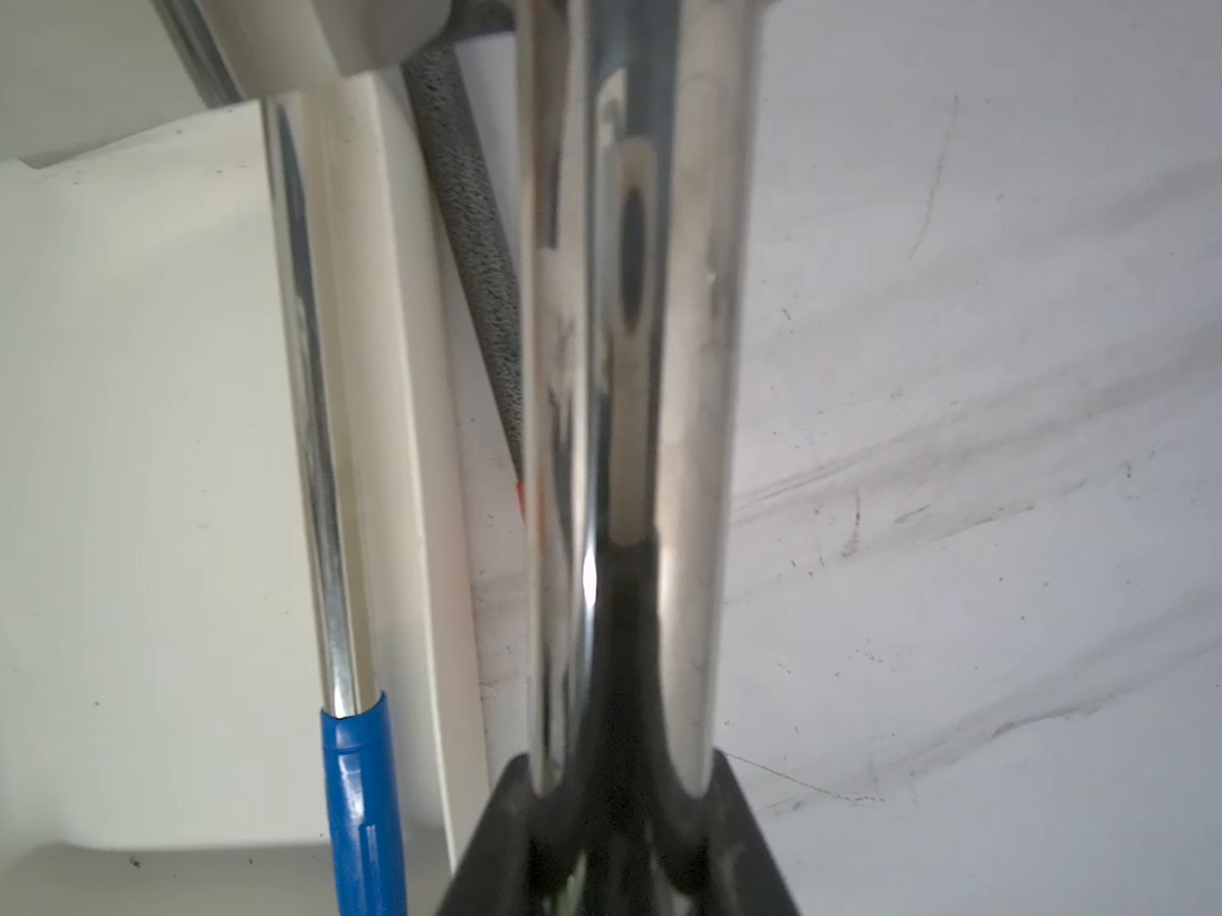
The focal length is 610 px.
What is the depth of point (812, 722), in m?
0.283
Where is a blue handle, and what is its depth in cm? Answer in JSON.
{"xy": [353, 740], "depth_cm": 21.0}
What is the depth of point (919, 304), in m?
0.257
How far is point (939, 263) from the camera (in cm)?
25.5
